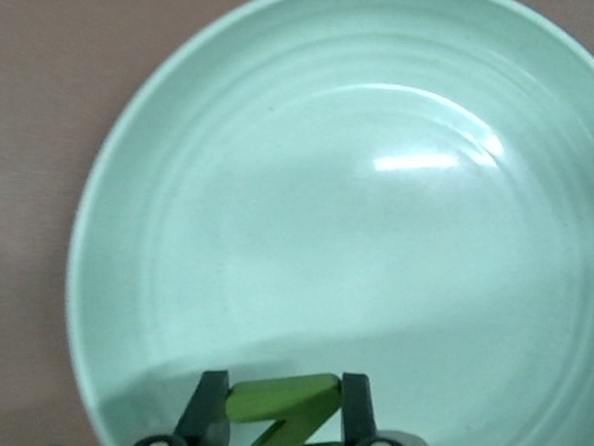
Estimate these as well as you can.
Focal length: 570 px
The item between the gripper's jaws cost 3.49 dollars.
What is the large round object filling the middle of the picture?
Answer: A pale green plate
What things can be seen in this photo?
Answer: A pale green plate on a brown surface, and a dark gripper holding a green Z-shaped piece.
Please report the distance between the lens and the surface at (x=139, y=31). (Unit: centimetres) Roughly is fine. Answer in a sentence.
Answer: The distance between the lens and the surface at (x=139, y=31) is 19 centimetres.
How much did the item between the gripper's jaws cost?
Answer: It cost 3.49 dollars.
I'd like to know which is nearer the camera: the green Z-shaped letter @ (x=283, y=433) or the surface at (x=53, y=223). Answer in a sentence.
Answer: In this photo, of the green Z-shaped letter @ (x=283, y=433) and the surface at (x=53, y=223), the one closer to the camera is the green Z-shaped letter @ (x=283, y=433).
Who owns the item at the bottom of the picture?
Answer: Can't tell from the photo
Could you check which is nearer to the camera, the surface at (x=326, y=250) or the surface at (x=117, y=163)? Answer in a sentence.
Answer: Comparing the surface at (x=326, y=250) and the surface at (x=117, y=163), the smaller distance from the camera belongs to the surface at (x=117, y=163).
